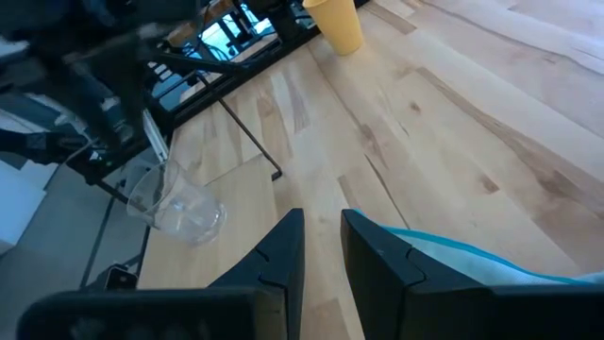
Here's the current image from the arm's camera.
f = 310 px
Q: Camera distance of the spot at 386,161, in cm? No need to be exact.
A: about 36 centimetres
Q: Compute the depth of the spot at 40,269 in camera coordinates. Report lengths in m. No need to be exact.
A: about 2.46 metres
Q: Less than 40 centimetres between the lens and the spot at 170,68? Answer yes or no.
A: no
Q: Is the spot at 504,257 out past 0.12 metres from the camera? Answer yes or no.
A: yes
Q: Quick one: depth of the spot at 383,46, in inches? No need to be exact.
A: about 20 inches
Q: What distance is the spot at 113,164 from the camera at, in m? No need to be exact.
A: about 0.78 metres
